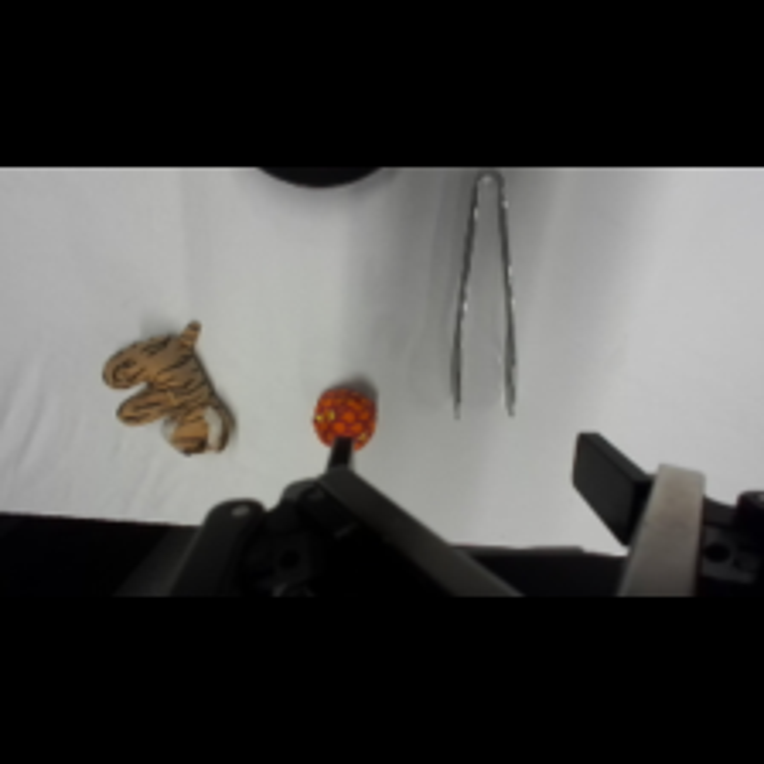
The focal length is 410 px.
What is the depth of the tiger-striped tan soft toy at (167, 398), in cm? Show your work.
Actual size ≈ 12.3 cm
Edges: (148, 343), (188, 456)
Size in the image = √((188 - 148)² + (456 - 343)²) = 120 px
Distance from the camera = focal length · actual size / size in the image = 410 · 12.3 / 120 = 42.0 cm
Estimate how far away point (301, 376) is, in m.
0.447
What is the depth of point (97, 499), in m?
0.510
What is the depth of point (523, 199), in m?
0.377
